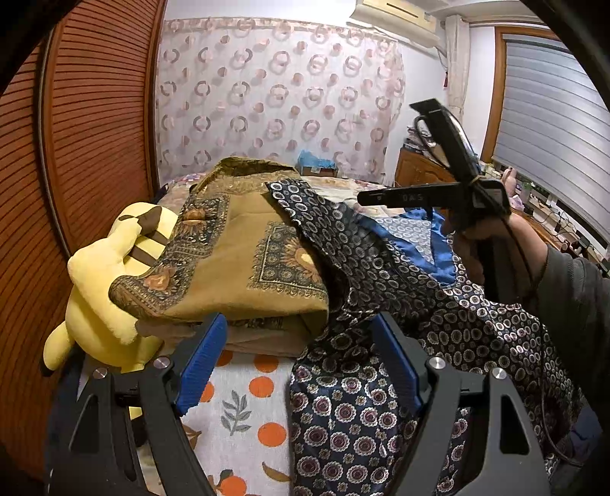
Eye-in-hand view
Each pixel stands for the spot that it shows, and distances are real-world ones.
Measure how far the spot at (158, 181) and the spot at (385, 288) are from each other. 125cm
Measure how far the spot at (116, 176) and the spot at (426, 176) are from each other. 212cm
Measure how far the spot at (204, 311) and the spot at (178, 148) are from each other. 211cm
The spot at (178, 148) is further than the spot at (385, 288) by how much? 148cm
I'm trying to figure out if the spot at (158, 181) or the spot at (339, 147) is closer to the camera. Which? the spot at (158, 181)
